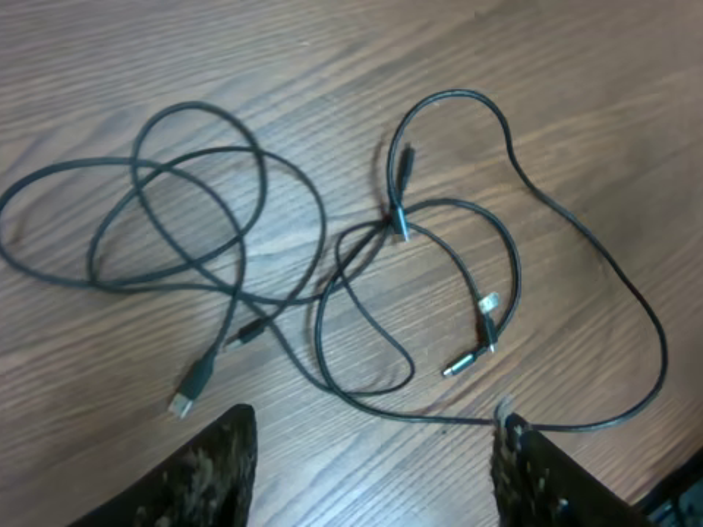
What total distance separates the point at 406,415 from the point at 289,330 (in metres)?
0.118

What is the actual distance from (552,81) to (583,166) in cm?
8.4

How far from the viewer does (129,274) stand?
1.086 feet

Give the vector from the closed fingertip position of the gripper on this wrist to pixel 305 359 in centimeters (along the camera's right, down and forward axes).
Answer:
(-3.9, 3.8, 26.6)

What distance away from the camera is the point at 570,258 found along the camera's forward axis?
1.408ft

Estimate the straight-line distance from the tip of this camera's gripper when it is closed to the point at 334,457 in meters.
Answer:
0.294

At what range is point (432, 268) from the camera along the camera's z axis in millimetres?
391

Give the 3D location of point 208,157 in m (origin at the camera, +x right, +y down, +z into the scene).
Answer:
(-0.101, -0.076, 0.347)

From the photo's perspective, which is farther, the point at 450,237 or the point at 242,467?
the point at 450,237

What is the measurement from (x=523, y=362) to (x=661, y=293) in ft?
0.574

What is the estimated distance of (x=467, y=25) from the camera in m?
0.407

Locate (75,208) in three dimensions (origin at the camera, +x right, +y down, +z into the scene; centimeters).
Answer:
(-18.1, -3.6, 32.3)

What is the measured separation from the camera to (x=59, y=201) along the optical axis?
0.321 meters

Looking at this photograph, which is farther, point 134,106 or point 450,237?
point 450,237

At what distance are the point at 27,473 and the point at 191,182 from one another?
0.702 ft

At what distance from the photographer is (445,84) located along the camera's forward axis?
1.311 ft

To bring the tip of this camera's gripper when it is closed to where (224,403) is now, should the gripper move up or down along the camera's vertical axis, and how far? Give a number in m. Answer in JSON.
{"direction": "down", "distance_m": 0.066}

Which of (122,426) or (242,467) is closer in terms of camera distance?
(242,467)

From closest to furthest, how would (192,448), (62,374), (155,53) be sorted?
1. (192,448)
2. (62,374)
3. (155,53)

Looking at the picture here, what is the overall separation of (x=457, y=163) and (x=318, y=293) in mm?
162

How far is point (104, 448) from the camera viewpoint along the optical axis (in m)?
0.324

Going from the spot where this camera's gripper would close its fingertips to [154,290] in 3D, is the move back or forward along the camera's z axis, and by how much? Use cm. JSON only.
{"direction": "forward", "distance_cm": 24.0}

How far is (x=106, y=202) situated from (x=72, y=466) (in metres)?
0.174

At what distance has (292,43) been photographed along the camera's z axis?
0.365m

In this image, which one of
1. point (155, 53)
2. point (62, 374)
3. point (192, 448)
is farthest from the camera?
point (155, 53)

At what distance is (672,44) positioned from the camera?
0.472 meters

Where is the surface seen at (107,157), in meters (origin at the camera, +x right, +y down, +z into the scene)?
(-0.163, -0.071, 0.329)
